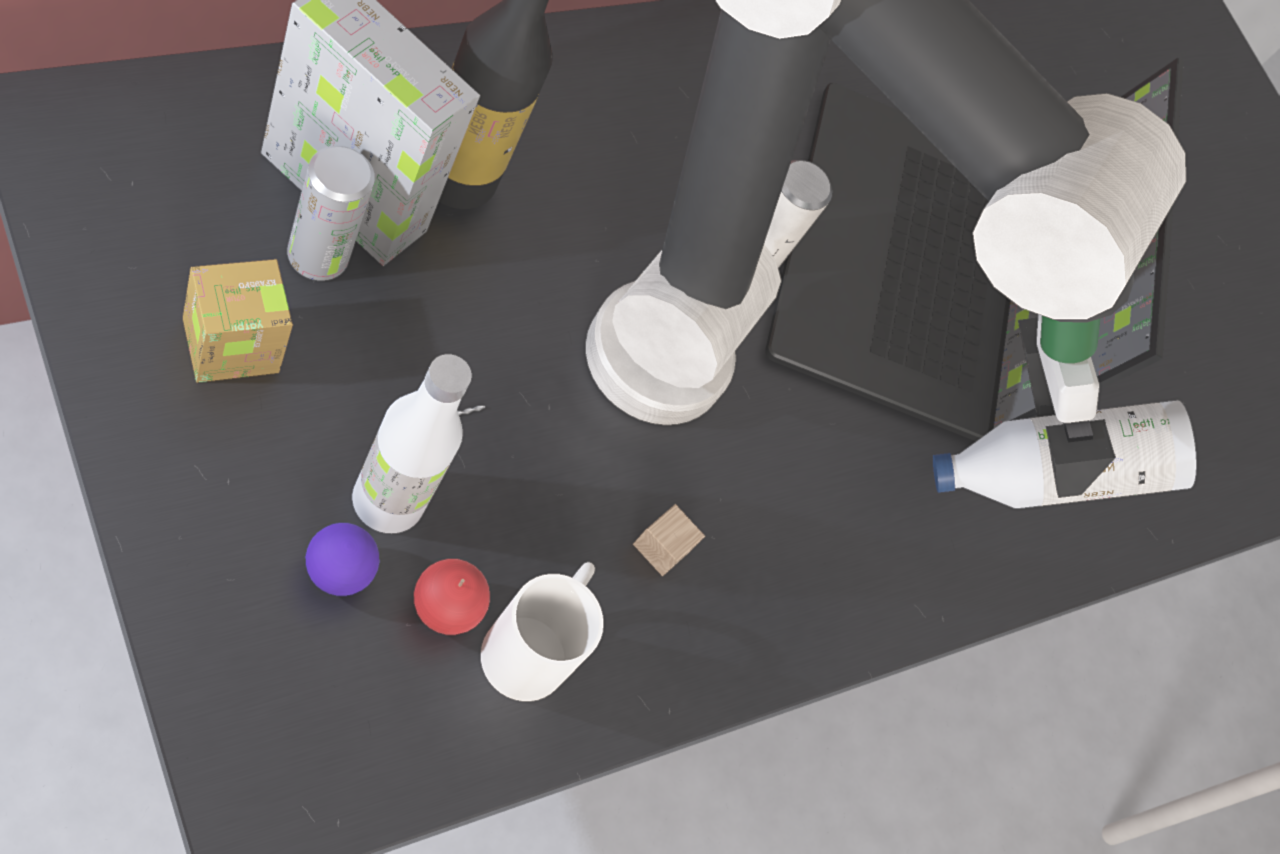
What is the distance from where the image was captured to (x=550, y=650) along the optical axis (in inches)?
50.87

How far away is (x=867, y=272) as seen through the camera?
1561 mm

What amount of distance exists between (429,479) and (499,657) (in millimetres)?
150

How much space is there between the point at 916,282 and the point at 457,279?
0.465 metres

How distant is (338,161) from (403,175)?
5.3cm

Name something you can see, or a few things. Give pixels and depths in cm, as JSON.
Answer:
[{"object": "box", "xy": [236, 320], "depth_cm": 123.6}]

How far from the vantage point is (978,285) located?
160.0 centimetres

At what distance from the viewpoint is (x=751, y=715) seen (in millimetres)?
1330

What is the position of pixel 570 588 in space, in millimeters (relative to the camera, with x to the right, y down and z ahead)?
(-54, 125, 1229)

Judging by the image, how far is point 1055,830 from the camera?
2.149 meters

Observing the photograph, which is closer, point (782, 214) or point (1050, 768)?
point (782, 214)

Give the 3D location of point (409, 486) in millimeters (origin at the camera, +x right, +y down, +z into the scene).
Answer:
(-176, 45, 1211)

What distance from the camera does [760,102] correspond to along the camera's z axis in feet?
3.628

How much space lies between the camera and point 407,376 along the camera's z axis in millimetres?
1361

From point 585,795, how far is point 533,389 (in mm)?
743

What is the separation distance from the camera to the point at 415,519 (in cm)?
128.8

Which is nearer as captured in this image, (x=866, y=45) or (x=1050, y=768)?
(x=866, y=45)

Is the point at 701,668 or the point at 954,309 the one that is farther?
the point at 954,309
